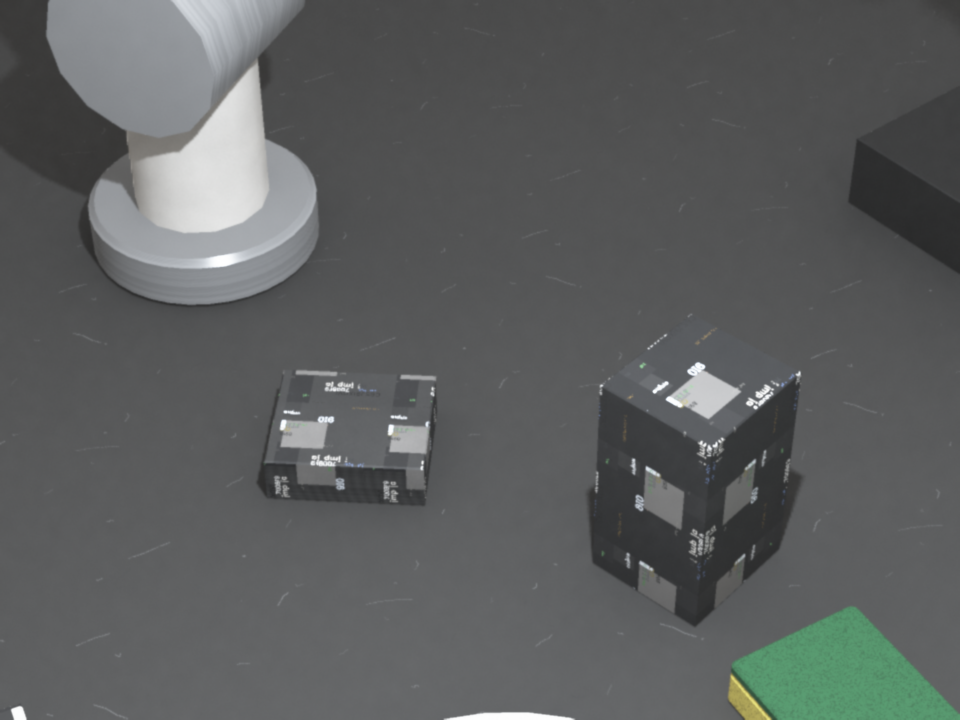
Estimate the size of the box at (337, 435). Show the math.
Physical span ≈ 8.7 cm
Opposite edges: (270, 433), (433, 440)
Span in the image = √((433 - 270)² + (440 - 433)²) = 163 px
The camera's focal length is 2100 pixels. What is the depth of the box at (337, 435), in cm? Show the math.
Distance from the camera = focal length × physical span / span in the image = 2100 × 8.7 / 163 = 112.1 cm
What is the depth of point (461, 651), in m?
1.04
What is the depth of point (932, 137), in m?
1.28
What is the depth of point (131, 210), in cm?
125.4
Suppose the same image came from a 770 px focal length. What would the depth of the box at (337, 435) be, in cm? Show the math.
Distance from the camera = focal length × physical span / span in the image = 770 × 8.7 / 163 = 41.1 cm
